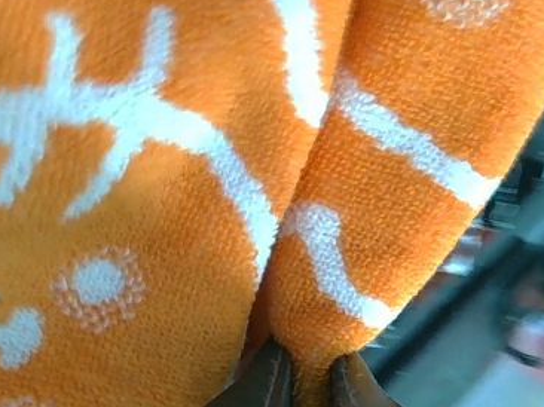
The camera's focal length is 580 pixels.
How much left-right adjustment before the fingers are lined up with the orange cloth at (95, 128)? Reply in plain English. Roughly 3.6 centimeters to the left for the orange cloth at (95, 128).
